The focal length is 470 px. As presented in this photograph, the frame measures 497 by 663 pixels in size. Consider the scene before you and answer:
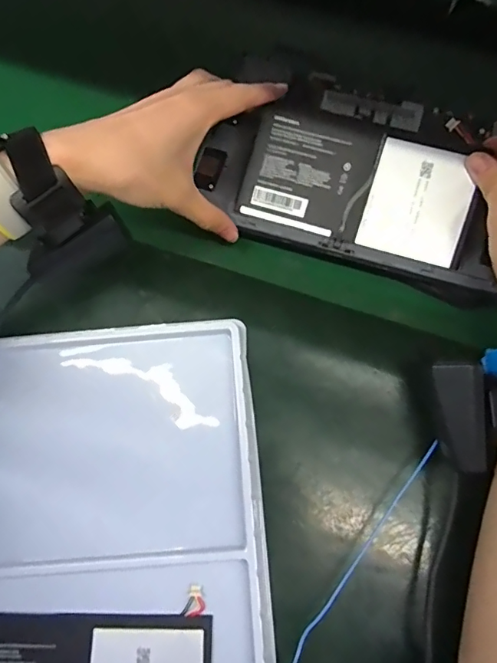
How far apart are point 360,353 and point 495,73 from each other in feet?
1.037

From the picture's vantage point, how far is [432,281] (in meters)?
0.353

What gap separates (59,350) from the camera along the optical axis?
0.348m

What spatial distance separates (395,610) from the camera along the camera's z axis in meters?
0.320

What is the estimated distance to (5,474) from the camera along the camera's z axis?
34.3cm

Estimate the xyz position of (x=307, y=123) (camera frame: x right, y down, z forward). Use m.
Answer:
(0.045, -0.160, 0.361)

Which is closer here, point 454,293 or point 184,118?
point 184,118

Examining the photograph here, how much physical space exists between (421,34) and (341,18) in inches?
3.14

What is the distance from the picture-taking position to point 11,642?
308mm

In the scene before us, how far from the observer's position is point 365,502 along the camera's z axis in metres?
0.327

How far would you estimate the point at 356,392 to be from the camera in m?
0.342

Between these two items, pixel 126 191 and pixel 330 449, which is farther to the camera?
pixel 330 449

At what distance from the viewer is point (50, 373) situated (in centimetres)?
34.8

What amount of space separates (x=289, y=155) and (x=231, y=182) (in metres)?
0.050

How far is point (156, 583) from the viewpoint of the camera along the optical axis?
0.315 m

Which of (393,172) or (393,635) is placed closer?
(393,635)

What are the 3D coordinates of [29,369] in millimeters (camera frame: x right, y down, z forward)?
(-161, 28, 347)

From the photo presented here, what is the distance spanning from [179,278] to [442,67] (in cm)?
33.7

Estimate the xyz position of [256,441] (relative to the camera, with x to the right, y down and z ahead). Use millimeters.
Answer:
(6, 78, 333)

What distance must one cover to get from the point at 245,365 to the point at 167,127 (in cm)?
16.9

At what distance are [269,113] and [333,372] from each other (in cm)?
20.4
